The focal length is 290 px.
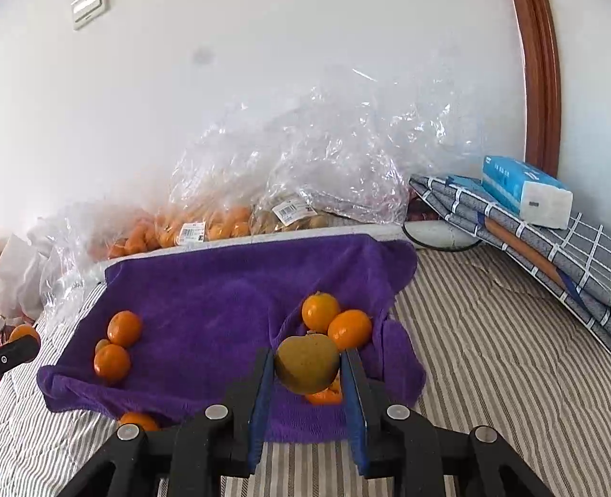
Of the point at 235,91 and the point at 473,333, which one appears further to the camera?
the point at 235,91

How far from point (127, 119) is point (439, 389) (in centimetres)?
58.9

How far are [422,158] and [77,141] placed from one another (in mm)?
609

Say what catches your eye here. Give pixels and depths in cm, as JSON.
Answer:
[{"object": "small oranges", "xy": [338, 323], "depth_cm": 22.1}, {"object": "yellow-green fruit", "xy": [309, 370], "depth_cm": 10.7}, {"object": "striped bed", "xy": [515, 387], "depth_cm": 16.6}, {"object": "tissue pack", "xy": [525, 189], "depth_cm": 27.7}, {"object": "folded checked cloth", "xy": [554, 263], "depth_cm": 20.7}, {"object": "towel", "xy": [216, 301], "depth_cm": 30.3}]

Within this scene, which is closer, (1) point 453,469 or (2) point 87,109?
(1) point 453,469

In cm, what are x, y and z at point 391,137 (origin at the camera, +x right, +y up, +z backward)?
(9.2, 12.4, -29.7)

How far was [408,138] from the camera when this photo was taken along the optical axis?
0.292 m

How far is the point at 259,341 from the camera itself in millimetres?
247

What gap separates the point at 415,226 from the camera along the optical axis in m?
0.337

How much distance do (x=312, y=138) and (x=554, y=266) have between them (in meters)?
0.346

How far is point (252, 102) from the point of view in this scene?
423 millimetres

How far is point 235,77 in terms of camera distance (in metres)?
0.403

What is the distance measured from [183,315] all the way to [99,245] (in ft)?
0.762

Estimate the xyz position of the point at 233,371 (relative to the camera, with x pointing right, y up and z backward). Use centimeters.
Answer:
(-6.1, -10.1, -22.4)

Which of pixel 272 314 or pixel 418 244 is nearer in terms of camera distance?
pixel 272 314

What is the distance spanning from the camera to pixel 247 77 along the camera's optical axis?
404 millimetres

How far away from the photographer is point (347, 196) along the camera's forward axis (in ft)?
1.156

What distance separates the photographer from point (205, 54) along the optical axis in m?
0.379
